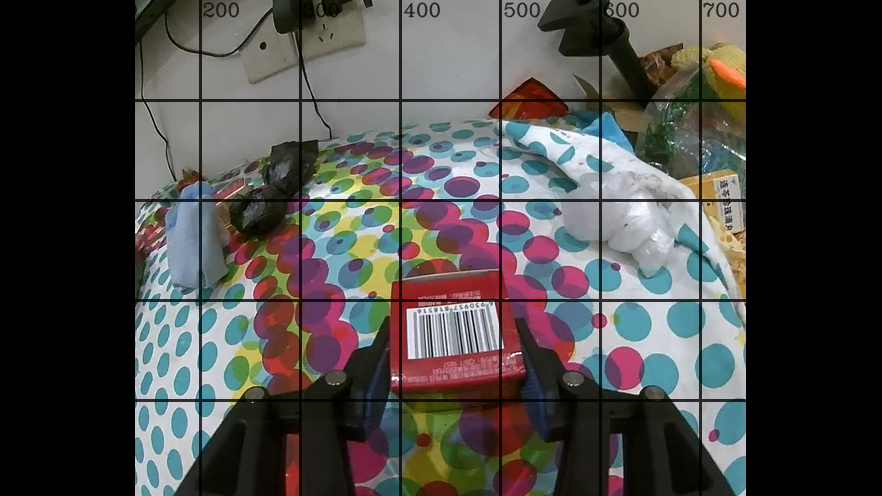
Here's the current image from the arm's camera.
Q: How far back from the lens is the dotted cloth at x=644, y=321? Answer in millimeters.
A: 120 millimeters
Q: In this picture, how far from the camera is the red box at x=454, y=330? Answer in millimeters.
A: 93 millimeters
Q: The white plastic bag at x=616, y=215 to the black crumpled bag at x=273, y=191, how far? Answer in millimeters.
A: 268 millimeters
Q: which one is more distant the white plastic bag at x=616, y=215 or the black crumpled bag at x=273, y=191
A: The black crumpled bag
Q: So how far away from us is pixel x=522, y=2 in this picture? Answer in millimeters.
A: 210 millimeters
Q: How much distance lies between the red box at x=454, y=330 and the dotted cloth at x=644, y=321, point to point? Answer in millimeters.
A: 109 millimeters
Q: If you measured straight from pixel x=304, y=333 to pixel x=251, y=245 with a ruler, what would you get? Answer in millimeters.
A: 124 millimeters
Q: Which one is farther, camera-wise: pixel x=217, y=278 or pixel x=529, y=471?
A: Pixel x=217, y=278
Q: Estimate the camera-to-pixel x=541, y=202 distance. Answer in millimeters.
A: 197 millimeters
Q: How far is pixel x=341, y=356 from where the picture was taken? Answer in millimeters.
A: 136 millimeters
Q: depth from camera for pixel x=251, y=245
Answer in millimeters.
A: 215 millimeters
